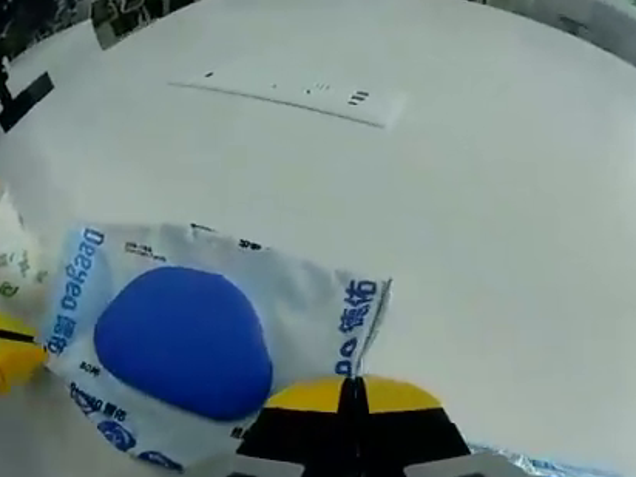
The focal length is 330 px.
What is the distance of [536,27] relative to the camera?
48.1cm

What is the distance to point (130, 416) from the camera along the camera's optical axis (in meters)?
0.139

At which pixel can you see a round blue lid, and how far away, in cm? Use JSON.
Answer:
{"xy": [184, 337], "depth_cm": 16.0}

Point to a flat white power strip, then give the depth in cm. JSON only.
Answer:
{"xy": [289, 93], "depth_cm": 31.3}

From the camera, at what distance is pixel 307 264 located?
0.608ft

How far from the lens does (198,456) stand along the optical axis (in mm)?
128

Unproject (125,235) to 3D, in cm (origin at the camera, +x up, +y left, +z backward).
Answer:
(0.2, 13.7, -20.3)

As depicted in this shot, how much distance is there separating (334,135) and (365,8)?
1.418 ft

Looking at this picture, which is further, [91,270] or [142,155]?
[142,155]

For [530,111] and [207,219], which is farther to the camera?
[530,111]

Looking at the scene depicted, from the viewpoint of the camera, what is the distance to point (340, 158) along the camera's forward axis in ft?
0.812

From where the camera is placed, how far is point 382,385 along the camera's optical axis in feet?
0.343

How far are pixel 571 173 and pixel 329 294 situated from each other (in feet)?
0.777

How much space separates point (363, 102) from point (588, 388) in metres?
0.297

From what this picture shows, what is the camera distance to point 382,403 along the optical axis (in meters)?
0.091

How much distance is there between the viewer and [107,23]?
2868mm

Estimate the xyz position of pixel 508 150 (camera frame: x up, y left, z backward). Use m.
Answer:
(0.076, -0.163, -0.240)

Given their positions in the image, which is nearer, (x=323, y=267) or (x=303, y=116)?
(x=323, y=267)

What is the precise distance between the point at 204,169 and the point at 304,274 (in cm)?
13.9
